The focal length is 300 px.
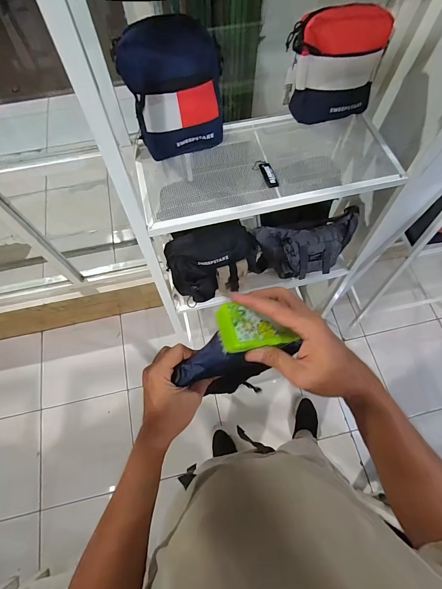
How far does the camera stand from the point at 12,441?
1.331 metres

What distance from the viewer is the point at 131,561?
1.120 ft

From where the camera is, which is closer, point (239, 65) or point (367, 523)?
point (367, 523)

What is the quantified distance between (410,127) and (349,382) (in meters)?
0.641

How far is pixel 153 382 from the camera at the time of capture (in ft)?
1.253

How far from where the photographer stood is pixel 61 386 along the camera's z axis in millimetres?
1416

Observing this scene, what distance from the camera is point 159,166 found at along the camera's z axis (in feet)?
2.709

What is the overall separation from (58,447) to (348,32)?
1.693 m

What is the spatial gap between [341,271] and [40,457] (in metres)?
1.449

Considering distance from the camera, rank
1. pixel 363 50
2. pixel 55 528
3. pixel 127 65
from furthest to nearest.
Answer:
1. pixel 55 528
2. pixel 363 50
3. pixel 127 65

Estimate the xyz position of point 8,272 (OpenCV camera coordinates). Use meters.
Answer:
(-1.177, -0.121, 1.639)

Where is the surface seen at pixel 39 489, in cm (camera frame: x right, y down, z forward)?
(-76.8, 82.4, 125.4)

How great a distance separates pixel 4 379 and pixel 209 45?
5.238 feet

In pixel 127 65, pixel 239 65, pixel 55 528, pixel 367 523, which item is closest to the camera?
pixel 367 523

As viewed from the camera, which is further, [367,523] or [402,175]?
[402,175]

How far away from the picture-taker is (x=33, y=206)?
1.946 metres

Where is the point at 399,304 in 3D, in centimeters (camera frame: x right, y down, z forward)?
(85.2, 4.6, 141.3)

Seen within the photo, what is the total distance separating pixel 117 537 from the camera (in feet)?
1.115

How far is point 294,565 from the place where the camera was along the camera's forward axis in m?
0.227

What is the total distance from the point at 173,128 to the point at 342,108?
368 millimetres

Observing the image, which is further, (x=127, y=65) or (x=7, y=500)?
(x=7, y=500)

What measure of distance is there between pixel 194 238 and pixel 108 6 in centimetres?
45.4

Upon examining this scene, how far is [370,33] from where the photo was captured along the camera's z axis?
0.555 metres
